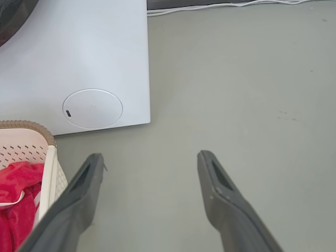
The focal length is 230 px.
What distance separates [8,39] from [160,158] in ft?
1.064

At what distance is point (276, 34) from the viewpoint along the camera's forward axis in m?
0.701

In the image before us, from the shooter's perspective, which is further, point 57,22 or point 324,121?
point 324,121

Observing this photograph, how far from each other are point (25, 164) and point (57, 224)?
0.385m

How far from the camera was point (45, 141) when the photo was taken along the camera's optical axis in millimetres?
343

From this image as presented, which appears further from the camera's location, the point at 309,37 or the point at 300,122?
the point at 309,37

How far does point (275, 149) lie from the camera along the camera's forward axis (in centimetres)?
49.6

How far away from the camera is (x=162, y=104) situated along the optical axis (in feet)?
1.829

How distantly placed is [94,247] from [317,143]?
1.568 ft

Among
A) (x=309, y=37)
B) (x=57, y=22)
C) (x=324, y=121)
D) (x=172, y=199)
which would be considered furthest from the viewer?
(x=309, y=37)

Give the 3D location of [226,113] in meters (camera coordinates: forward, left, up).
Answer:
(0.547, -0.131, 0.027)

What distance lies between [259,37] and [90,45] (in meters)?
0.513

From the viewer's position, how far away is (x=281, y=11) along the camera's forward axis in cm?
76.8

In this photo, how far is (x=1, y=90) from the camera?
390mm

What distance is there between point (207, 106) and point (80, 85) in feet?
0.941

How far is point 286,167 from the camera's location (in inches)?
18.60

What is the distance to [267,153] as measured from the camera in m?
0.491

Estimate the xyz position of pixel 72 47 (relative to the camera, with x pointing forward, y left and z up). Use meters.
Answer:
(0.357, 0.148, 0.121)

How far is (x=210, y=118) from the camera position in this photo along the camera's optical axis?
53.8 cm

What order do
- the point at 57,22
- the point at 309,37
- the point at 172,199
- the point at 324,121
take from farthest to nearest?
the point at 309,37
the point at 324,121
the point at 172,199
the point at 57,22

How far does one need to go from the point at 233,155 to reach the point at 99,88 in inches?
11.59

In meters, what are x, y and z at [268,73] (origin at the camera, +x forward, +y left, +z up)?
(0.615, -0.249, 0.129)
